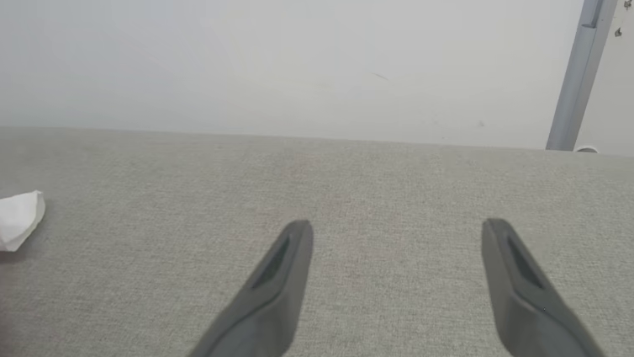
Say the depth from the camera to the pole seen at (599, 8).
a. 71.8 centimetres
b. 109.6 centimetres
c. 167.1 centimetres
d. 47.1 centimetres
d
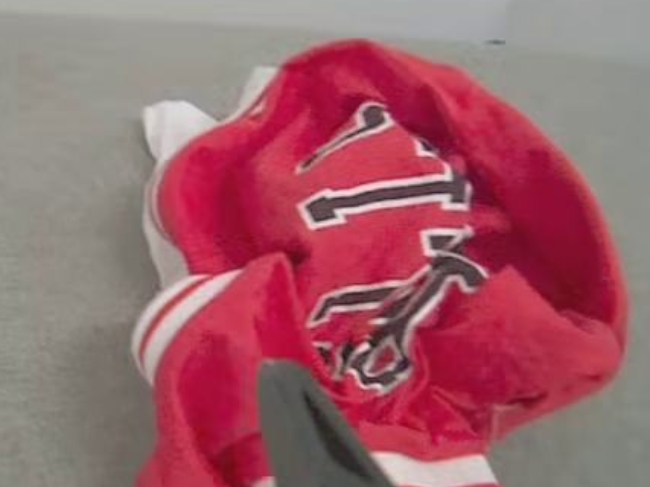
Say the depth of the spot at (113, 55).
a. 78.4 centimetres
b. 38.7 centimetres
b
